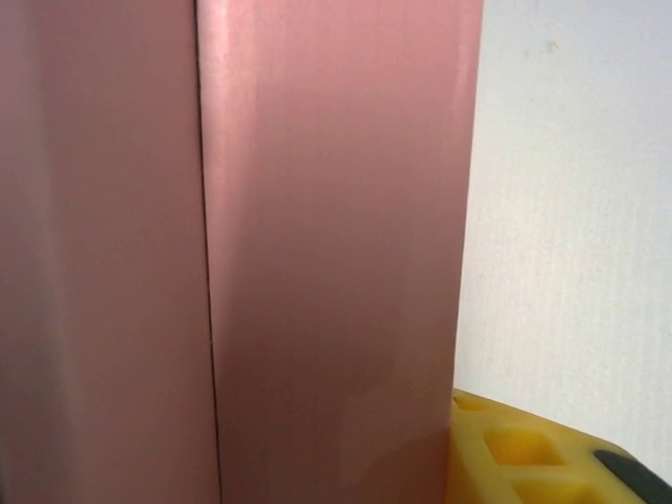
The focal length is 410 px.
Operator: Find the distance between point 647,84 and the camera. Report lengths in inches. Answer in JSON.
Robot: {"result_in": 8.0}
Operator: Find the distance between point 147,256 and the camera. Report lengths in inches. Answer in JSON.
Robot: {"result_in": 2.0}
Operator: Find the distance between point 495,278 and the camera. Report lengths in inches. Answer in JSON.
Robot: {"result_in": 9.1}
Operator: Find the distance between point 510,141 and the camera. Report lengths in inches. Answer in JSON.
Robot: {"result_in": 9.4}
